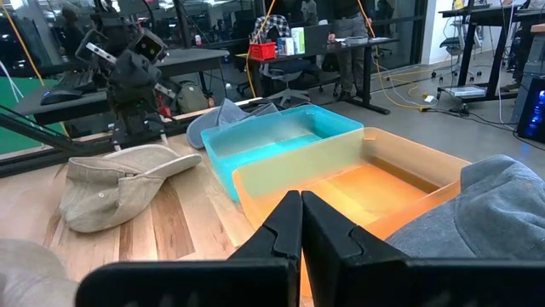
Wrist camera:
> For the next grasp on the tan cap near column 114, row 182, shift left or shift right?
The tan cap near column 114, row 182? left.
> For the next grasp on the grey fabric near column 487, row 224, shift left or shift right?
The grey fabric near column 487, row 224? right.
> For the next grasp on the orange bin near column 385, row 178, shift left or shift right?
The orange bin near column 385, row 178? right.
> Quick one: depth of the tan cap near column 114, row 182? I need it in millimeters.
Somewhere near 429 mm.
